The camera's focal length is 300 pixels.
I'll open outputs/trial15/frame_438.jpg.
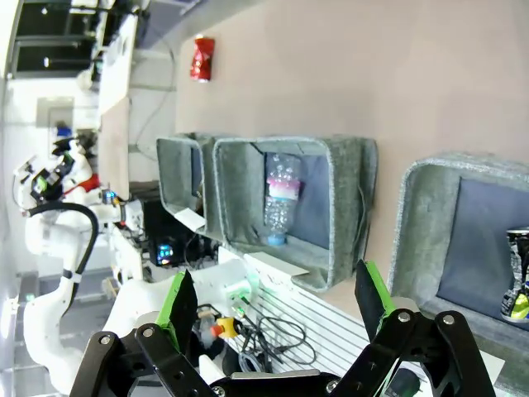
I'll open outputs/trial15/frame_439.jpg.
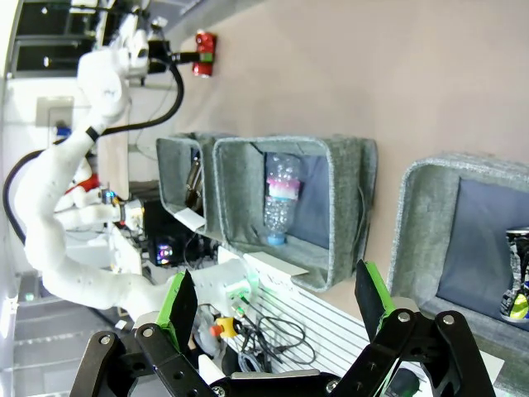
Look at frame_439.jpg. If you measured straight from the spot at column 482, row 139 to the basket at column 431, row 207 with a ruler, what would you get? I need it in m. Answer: Roughly 0.11 metres.
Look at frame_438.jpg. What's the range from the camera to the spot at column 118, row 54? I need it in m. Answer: About 1.63 metres.
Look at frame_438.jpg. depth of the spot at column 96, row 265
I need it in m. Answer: 4.51 metres.
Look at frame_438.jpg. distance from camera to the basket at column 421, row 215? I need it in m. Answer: Approximately 0.33 metres.
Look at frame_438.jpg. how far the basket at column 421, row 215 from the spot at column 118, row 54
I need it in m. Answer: Somewhere around 1.98 metres.
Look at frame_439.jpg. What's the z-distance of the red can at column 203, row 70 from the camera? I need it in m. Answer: Around 0.75 metres.
